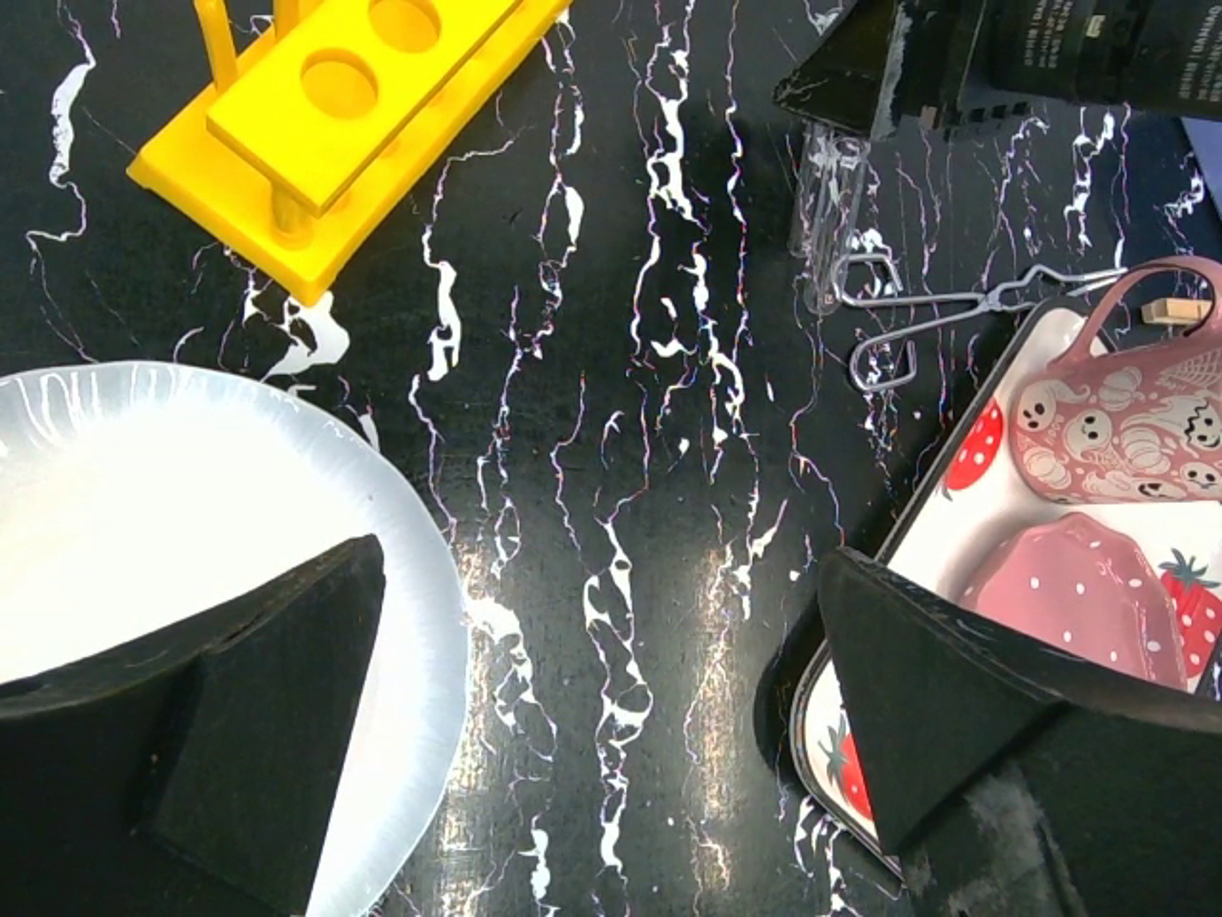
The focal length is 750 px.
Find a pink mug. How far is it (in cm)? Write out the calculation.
Pixel: (1117, 428)
Opposite edges: (1116, 285), (1116, 501)
Size in the image = 501 - 285 = 216 px
Real size ≈ 11.9 cm
Distance = focal length × real size / size in the image = 750 × 11.9 / 216 = 41.3 cm
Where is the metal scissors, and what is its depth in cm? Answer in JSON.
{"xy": [875, 342], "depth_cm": 41.6}
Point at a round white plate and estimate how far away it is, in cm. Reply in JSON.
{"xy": [163, 488], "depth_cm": 25.3}
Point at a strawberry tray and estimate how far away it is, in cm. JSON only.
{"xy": [974, 501], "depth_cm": 43.6}
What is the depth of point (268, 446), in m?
0.257
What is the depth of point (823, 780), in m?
0.364
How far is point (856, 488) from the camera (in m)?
0.405
